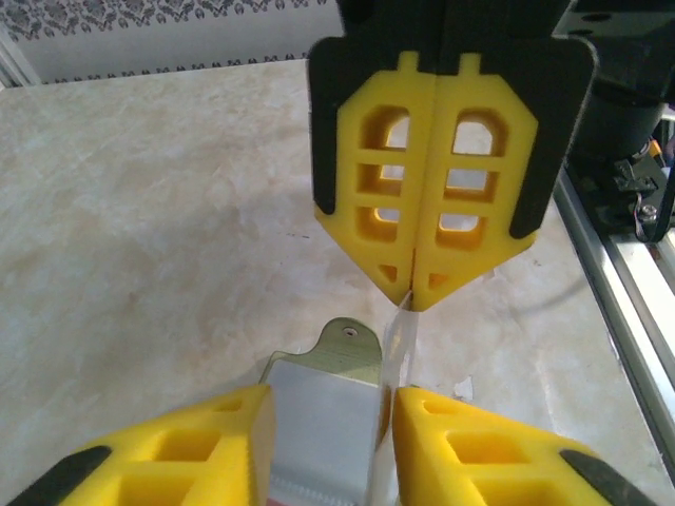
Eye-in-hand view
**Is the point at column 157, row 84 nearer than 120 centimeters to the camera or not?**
Yes

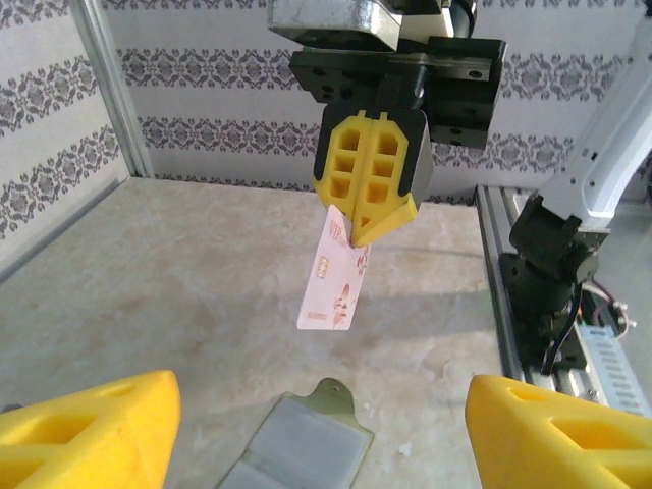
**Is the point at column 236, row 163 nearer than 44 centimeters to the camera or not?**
No

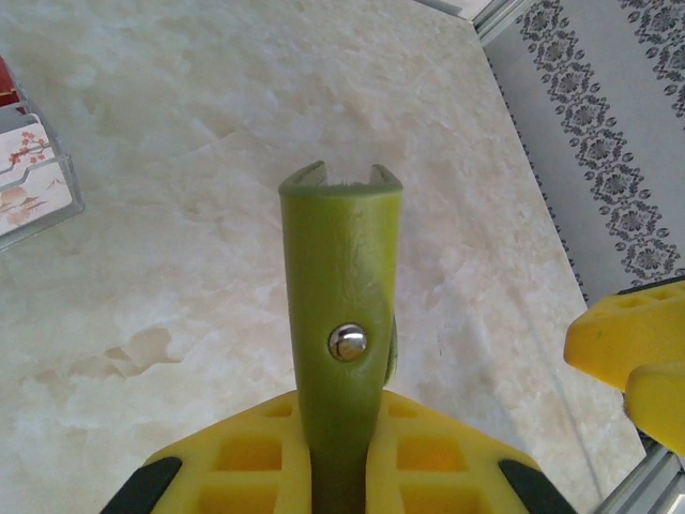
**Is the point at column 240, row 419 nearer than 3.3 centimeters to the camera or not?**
No

